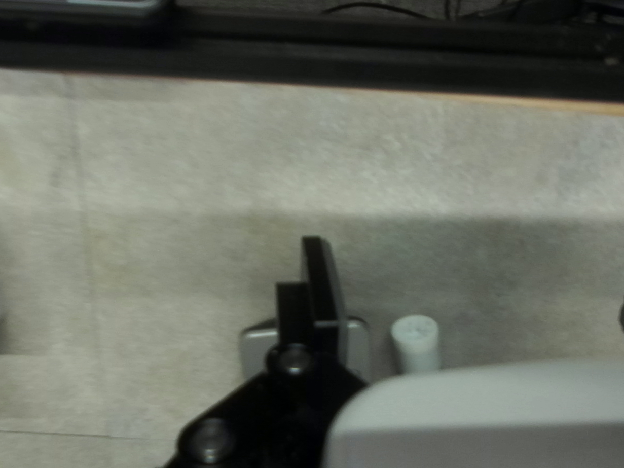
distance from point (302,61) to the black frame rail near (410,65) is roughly 3.5 cm
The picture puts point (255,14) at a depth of 17.2 cm.
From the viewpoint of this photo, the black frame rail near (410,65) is 17.9 cm away.
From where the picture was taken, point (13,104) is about 18.1 cm away.
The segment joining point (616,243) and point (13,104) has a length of 22.2 cm.
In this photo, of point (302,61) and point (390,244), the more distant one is point (390,244).
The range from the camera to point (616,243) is 21.1 cm.
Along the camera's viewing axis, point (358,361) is 22.1 cm out.
